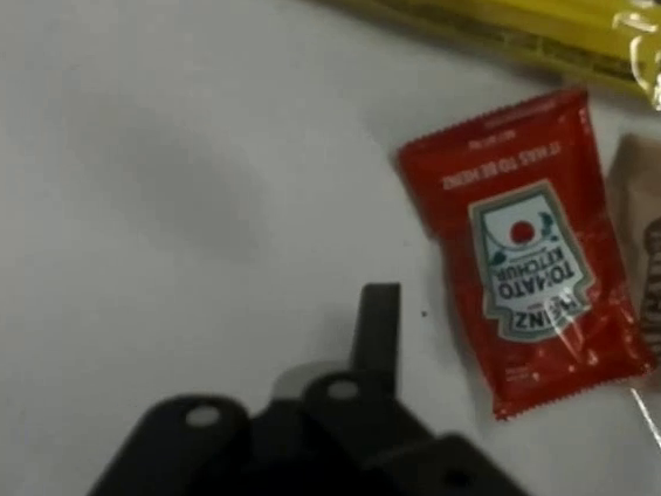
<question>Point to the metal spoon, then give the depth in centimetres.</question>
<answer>no metal spoon in this image</answer>
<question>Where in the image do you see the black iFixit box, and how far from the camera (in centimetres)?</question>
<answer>no black iFixit box in this image</answer>
